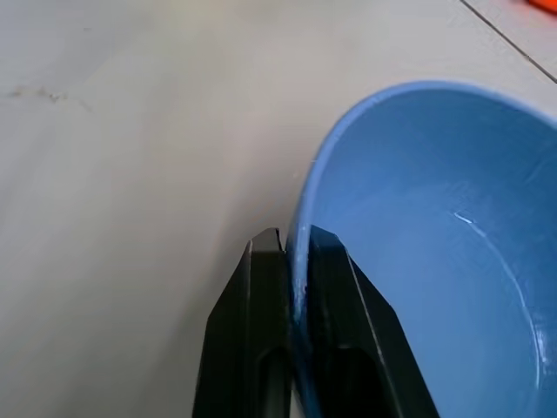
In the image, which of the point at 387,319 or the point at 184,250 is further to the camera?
the point at 184,250

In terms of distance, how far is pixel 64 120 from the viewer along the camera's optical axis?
0.522 ft

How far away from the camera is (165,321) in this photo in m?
0.118

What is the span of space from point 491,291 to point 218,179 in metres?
0.127

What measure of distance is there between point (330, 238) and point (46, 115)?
0.152 m

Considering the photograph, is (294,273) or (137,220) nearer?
(294,273)

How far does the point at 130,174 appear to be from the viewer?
5.89 inches

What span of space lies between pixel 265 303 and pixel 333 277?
0.015m

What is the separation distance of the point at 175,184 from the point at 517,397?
6.41 inches

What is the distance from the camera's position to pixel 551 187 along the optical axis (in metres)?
0.127

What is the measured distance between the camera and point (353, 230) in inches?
5.22

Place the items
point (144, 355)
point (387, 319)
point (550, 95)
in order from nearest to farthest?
1. point (387, 319)
2. point (144, 355)
3. point (550, 95)

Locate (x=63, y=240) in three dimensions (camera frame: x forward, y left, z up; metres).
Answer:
(0.129, 0.079, -0.013)

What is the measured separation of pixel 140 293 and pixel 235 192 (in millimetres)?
57

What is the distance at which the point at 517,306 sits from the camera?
144 millimetres

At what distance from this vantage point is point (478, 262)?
14.6cm

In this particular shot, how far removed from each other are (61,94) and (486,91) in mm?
183

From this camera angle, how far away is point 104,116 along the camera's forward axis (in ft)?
0.540

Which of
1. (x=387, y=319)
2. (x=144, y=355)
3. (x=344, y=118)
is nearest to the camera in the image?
(x=387, y=319)

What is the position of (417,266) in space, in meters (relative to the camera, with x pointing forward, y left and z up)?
(0.139, -0.059, -0.024)

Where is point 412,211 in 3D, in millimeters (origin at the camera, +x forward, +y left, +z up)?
(142, -58, -2)

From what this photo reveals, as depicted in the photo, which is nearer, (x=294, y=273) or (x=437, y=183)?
(x=294, y=273)

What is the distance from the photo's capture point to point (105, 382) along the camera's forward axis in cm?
10.5
